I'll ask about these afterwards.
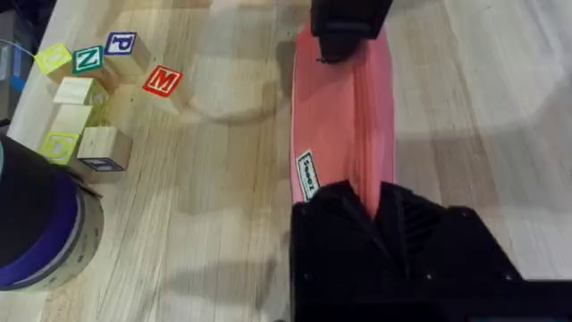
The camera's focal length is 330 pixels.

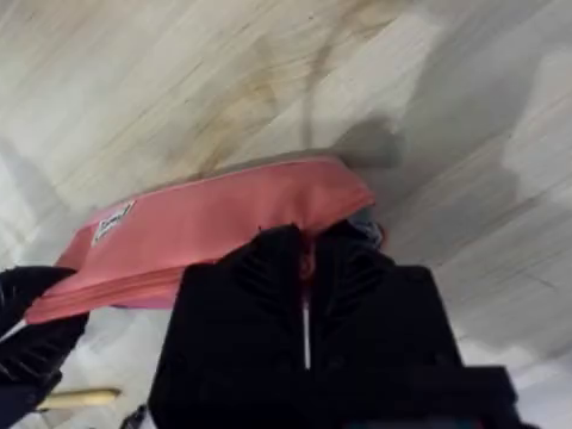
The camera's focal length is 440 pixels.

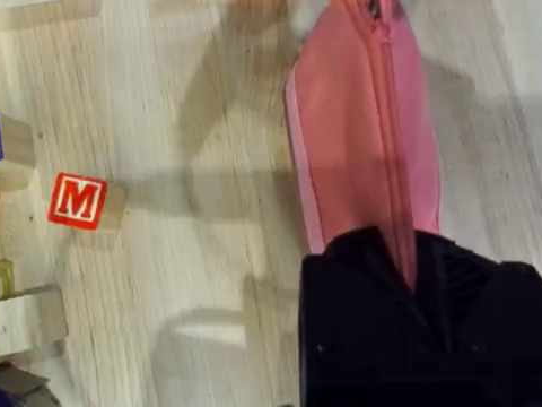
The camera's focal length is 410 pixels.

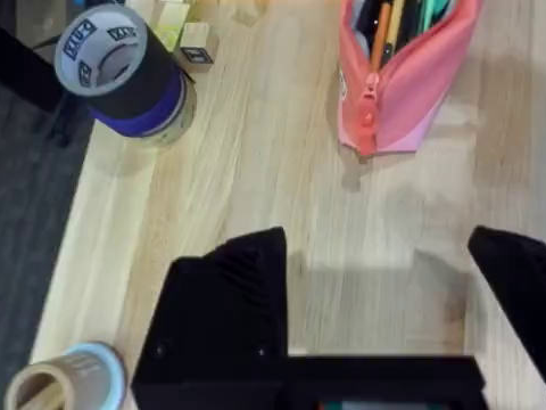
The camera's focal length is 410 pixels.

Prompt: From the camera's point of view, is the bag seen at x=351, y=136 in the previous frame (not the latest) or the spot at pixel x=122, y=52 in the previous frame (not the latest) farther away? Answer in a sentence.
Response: Between the spot at pixel x=122, y=52 in the previous frame (not the latest) and the bag seen at x=351, y=136 in the previous frame (not the latest), the greater distance from the camera belongs to the spot at pixel x=122, y=52 in the previous frame (not the latest).

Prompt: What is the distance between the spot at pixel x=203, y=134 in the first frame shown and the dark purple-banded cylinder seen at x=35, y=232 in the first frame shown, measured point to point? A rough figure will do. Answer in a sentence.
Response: A straight line from the spot at pixel x=203, y=134 in the first frame shown to the dark purple-banded cylinder seen at x=35, y=232 in the first frame shown would be 15 cm long.

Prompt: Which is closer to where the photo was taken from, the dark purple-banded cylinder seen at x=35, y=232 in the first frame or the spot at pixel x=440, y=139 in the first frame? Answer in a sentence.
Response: Measured from the camera, the closer of the dark purple-banded cylinder seen at x=35, y=232 in the first frame and the spot at pixel x=440, y=139 in the first frame is the dark purple-banded cylinder seen at x=35, y=232 in the first frame.

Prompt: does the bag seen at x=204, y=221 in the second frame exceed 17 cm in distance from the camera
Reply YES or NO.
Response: YES

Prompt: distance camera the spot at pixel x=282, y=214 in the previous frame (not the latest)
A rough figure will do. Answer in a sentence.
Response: Along the camera's viewing axis, the spot at pixel x=282, y=214 in the previous frame (not the latest) is 27 cm out.

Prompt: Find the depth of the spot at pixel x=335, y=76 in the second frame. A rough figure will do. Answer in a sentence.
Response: From the lens, the spot at pixel x=335, y=76 in the second frame is about 27 cm away.

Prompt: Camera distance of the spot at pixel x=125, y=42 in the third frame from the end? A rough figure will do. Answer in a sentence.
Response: The distance between the lens and the spot at pixel x=125, y=42 in the third frame from the end is 31 cm.

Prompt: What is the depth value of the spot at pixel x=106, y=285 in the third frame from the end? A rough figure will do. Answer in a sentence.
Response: The spot at pixel x=106, y=285 in the third frame from the end has a depth from the camera of 25 cm.

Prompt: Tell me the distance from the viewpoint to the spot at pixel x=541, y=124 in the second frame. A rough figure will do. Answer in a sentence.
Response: The picture puts the spot at pixel x=541, y=124 in the second frame at a depth of 24 cm.

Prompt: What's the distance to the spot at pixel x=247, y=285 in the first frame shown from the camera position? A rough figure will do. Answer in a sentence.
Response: The spot at pixel x=247, y=285 in the first frame shown appears at a camera distance of 25 cm.

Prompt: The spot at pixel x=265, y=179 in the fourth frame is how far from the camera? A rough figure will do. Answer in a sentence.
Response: The camera is separated from the spot at pixel x=265, y=179 in the fourth frame by 42 cm.

